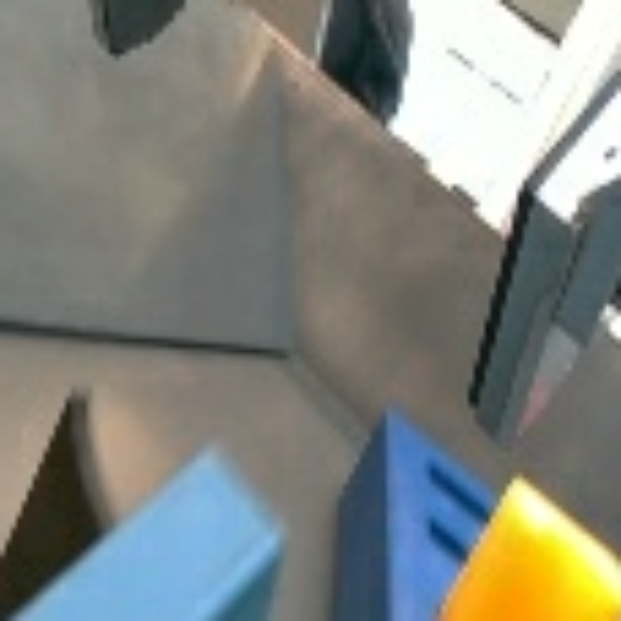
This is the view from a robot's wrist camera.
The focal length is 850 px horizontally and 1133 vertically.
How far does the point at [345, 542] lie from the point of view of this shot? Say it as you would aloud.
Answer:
Eighteen inches
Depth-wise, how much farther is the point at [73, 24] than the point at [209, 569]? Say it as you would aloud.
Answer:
Twelve inches
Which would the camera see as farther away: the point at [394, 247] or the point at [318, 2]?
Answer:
The point at [318, 2]
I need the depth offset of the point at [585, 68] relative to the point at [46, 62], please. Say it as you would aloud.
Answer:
Seventy-one inches
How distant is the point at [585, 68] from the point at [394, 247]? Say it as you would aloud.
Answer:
Seventy inches
